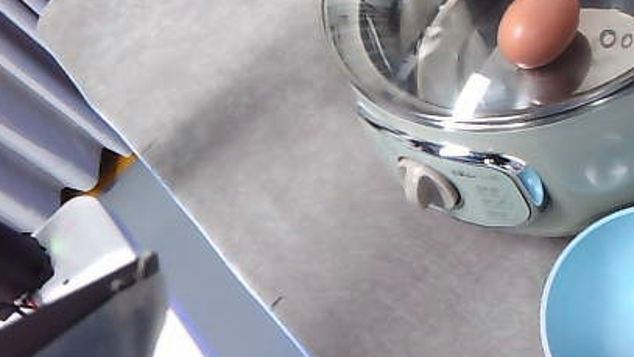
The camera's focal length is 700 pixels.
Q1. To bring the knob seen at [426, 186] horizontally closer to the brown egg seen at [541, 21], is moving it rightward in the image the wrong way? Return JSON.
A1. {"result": "no"}

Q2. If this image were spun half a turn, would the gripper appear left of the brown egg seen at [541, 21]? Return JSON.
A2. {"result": "no"}

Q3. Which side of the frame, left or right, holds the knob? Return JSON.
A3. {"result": "right"}

